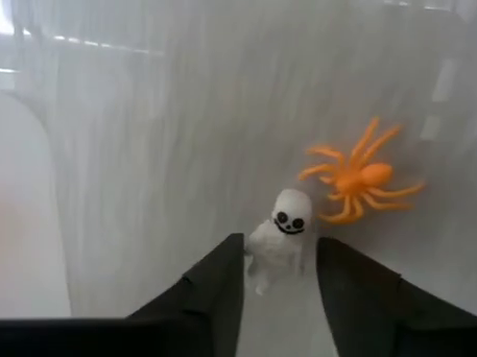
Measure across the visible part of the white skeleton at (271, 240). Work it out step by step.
Real size ≈ 1.8 cm
Endpoints: (249, 236), (302, 246)
Size in the image = √((302 - 249)² + (246 - 236)²) = 54 px
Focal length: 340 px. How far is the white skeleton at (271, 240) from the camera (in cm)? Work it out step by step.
Distance from the camera = focal length · real size / size in the image = 340 · 1.8 / 54 = 11.3 cm
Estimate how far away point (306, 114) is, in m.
0.099
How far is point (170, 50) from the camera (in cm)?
10.3
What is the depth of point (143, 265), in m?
0.131
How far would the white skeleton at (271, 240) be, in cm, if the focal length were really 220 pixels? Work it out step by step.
Distance from the camera = focal length · real size / size in the image = 220 · 1.8 / 54 = 7.3 cm
